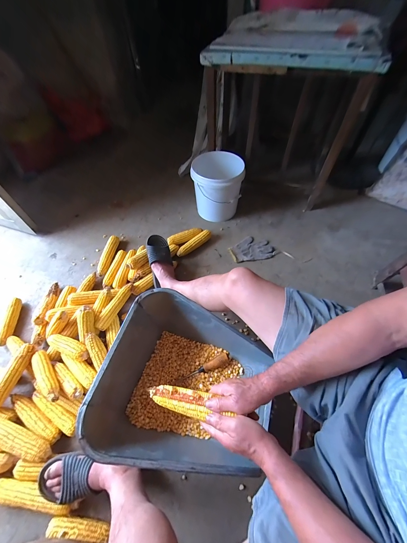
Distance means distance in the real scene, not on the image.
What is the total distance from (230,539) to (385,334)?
2.192 feet

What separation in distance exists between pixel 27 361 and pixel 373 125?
6.295 ft

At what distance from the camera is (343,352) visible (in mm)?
360

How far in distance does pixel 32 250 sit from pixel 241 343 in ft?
4.093

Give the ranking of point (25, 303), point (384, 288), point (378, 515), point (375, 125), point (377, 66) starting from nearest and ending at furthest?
point (378, 515)
point (377, 66)
point (384, 288)
point (25, 303)
point (375, 125)

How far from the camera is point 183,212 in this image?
134.5 centimetres

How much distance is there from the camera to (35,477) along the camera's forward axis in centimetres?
62.5

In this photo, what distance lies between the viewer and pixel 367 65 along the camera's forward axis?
726 millimetres

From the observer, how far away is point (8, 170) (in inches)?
67.91

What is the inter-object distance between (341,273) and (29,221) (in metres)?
1.616

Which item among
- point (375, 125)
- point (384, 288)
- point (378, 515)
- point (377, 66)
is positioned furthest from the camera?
point (375, 125)

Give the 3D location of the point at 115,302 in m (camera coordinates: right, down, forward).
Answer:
(-0.345, 0.121, 0.851)

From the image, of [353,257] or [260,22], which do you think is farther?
[260,22]

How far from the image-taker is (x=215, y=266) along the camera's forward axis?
42.23 inches

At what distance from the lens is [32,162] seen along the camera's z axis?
182.3 cm

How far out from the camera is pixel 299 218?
1.250 metres

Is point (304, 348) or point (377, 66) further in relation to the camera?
point (377, 66)

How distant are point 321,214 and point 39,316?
4.847ft

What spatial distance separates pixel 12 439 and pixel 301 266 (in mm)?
1217

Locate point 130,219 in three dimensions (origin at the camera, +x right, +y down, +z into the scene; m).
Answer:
(-0.450, -0.321, 1.325)

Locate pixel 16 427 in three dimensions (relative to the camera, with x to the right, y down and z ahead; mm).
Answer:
(-574, 481, 663)

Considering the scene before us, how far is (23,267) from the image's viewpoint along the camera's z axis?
3.736 feet

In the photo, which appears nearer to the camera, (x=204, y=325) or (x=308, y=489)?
(x=308, y=489)
